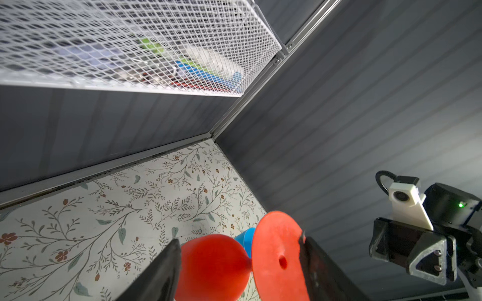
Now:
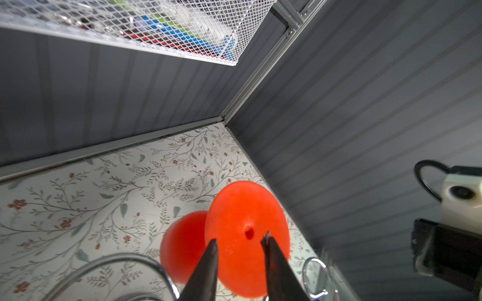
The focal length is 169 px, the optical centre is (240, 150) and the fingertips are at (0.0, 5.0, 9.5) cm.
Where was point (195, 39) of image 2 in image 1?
[212, 77]
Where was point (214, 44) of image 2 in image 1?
[227, 80]
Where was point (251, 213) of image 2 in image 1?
[282, 243]
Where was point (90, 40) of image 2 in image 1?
[147, 91]
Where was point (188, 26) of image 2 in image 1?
[205, 64]
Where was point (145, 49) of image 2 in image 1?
[183, 92]
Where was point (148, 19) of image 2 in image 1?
[180, 62]
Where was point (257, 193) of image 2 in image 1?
[285, 223]
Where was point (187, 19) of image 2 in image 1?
[206, 59]
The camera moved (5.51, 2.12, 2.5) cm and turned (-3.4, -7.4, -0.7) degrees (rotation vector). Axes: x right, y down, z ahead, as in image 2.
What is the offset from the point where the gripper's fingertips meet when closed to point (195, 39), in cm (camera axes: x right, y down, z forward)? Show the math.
Match in image 1: (212, 77)
Lens distortion: small
With the camera's turn undone = (212, 77) rotated by (3.4, 7.4, 0.7) degrees = (235, 66)
Disparity in x = 235 − 195 = 40 px
Pixels from centre = 235 − 240 = -5 px
Depth = (focal length × move right − pixels from centre × move ahead) / disparity = (169 × 5.51 − (-5) × 2.5) / 40 = (931.19 − (-12.5)) / 40 = 943.69 / 40 = 23.6 cm
Right of the camera ≈ -6.4 cm
Down from the camera ≈ -14.5 cm
From the fingertips = (right, down, depth) − fingertips = (-6.4, -14.5, 23.6) − (0.0, 5.0, 9.5) = (-6.4, -19.5, 14.1) cm
Between the fingers? no
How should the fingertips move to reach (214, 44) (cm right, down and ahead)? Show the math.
Match in image 1: (227, 80)
Lens distortion: small
With the camera's turn undone = (227, 80) rotated by (3.4, 7.4, 0.7) degrees = (250, 68)
Disparity in x = 250 − 214 = 36 px
Pixels from centre = 250 − 240 = 10 px
Depth = (focal length × move right − pixels from centre × move ahead) / disparity = (169 × 5.51 − 10 × 2.5) / 36 = (931.19 − 25) / 36 = 906.19 / 36 = 25.2 cm
Right of the camera ≈ -3.9 cm
Down from the camera ≈ -14.8 cm
From the fingertips = (right, down, depth) − fingertips = (-3.9, -14.8, 25.2) − (0.0, 5.0, 9.5) = (-3.9, -19.8, 15.7) cm
Between the fingers? no
